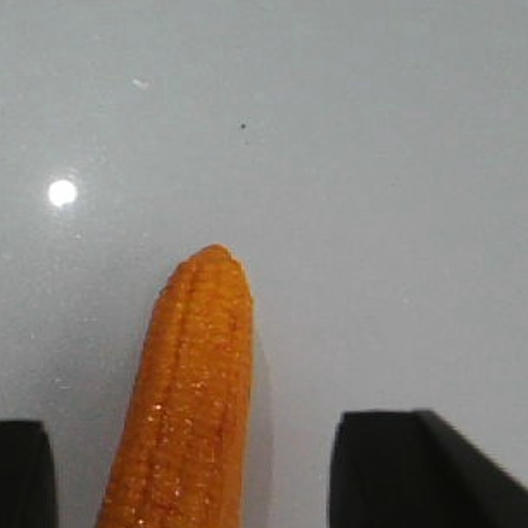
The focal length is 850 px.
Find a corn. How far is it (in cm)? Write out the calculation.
Pixel: (168, 520)
Endpoints: (125, 426), (242, 457)
Apparent span = √((242 − 125)² + (457 − 426)²) = 121 px
Physical span ≈ 3.9 cm
Distance from the camera = focal length × physical span ÷ apparent span = 850 × 3.9 ÷ 121 = 27.4 cm
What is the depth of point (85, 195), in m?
0.370
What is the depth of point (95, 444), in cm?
32.1
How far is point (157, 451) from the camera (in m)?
0.268
